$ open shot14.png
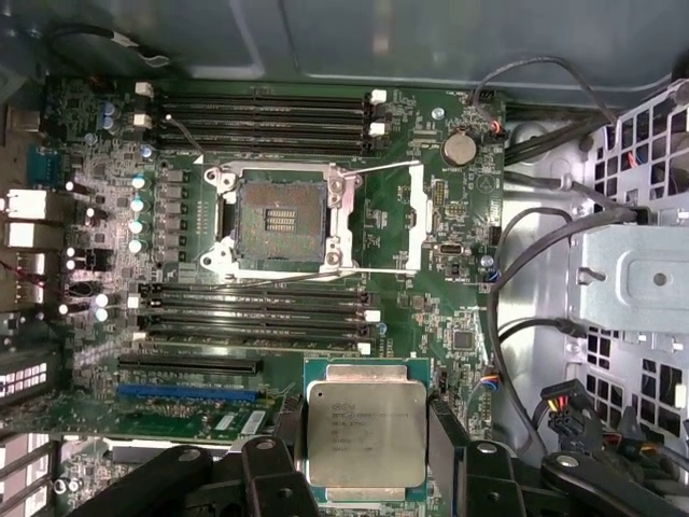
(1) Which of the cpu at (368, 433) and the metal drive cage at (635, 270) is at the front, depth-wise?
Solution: The cpu.
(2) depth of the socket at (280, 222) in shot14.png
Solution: About 27.6 cm.
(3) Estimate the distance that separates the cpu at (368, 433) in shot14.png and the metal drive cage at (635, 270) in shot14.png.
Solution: About 14.6 cm.
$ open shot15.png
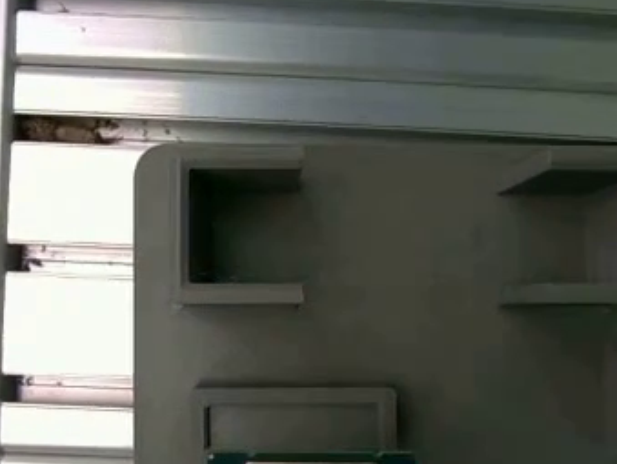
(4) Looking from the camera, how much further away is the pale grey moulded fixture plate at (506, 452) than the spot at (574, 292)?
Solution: About 3.3 cm.
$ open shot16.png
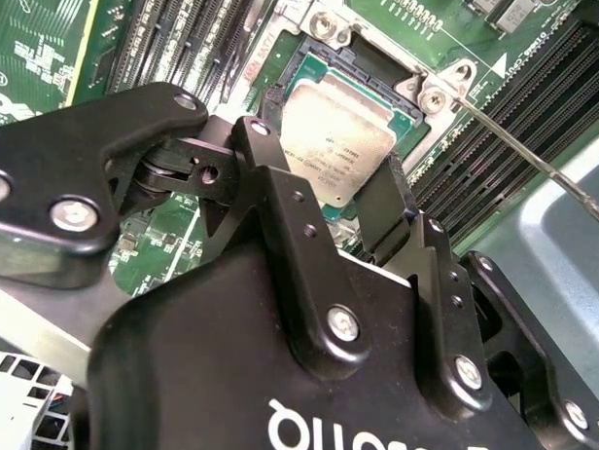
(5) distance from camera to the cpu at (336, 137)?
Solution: About 14.7 cm.
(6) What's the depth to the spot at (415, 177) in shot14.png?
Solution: About 22.6 cm.
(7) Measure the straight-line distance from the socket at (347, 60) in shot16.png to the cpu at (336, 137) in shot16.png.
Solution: About 2.8 cm.
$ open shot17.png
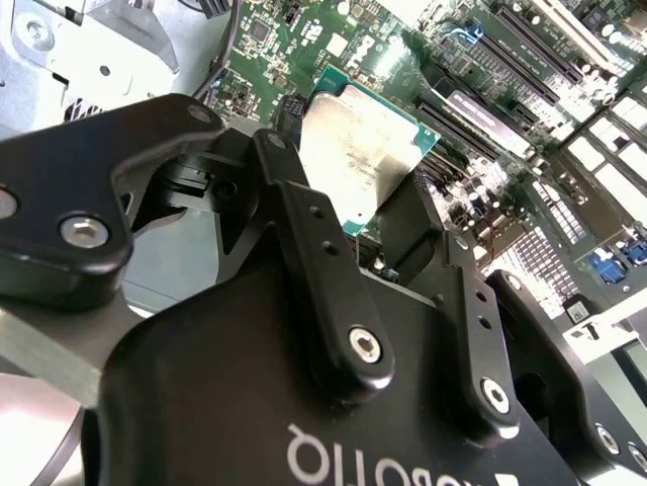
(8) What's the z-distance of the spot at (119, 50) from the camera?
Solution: About 22.4 cm.
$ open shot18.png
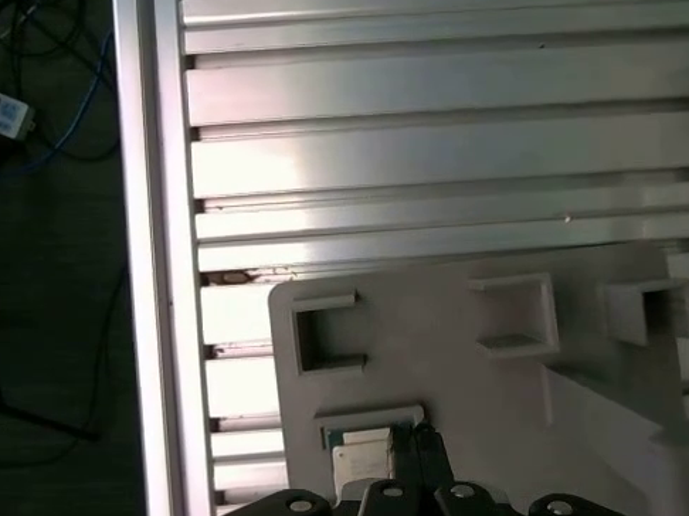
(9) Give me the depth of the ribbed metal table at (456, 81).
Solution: About 30.7 cm.
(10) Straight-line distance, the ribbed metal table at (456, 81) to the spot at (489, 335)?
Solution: About 14.0 cm.
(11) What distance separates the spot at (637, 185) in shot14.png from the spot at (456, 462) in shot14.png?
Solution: About 21.1 cm.
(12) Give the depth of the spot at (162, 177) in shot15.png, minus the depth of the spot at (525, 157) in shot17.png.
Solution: -7.5 cm.
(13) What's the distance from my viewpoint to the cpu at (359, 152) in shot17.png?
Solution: About 15.7 cm.
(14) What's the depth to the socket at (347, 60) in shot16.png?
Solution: About 13.1 cm.
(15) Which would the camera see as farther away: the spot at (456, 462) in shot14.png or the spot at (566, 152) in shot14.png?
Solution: The spot at (566, 152) in shot14.png.
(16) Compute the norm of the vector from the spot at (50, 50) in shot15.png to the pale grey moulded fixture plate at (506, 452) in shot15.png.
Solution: About 18.4 cm.
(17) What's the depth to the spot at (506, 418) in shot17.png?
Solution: About 7.4 cm.
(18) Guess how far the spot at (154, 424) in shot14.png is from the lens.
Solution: About 22.4 cm.
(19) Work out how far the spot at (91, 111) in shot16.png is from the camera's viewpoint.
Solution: About 8.3 cm.
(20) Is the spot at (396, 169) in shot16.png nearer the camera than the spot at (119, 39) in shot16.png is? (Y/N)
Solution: N.
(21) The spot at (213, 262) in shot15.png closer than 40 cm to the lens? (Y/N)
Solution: Y.
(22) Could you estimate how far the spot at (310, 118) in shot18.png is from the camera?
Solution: About 31.1 cm.
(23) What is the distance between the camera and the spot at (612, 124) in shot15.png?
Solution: About 23.2 cm.
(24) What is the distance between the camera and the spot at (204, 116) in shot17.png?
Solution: About 10.8 cm.
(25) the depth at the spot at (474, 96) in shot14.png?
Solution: About 26.8 cm.
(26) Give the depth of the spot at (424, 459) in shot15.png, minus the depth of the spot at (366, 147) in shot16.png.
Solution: 6.1 cm.
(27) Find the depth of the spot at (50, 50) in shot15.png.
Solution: About 22.1 cm.
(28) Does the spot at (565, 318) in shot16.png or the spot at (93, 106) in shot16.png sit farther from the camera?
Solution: The spot at (565, 318) in shot16.png.
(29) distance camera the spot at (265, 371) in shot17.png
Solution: About 6.5 cm.
